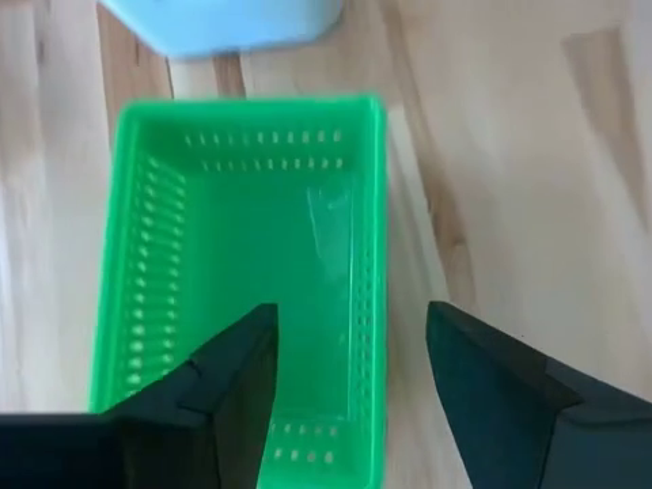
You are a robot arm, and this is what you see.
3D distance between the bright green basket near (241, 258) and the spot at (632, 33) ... 248 mm
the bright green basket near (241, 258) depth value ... 238 mm
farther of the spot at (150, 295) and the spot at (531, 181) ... the spot at (531, 181)
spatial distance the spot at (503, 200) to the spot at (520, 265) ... 36 mm
